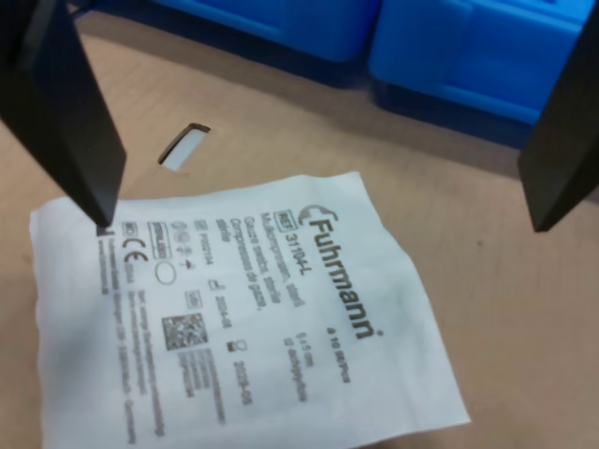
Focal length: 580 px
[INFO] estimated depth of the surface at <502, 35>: 20 centimetres
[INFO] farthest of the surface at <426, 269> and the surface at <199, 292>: the surface at <426, 269>
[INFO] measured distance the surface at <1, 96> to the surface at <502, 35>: 16 centimetres
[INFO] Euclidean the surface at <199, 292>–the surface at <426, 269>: 8 centimetres
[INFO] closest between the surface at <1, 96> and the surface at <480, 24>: the surface at <1, 96>
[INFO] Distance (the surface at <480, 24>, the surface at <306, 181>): 9 centimetres
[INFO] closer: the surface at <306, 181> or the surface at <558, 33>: the surface at <306, 181>
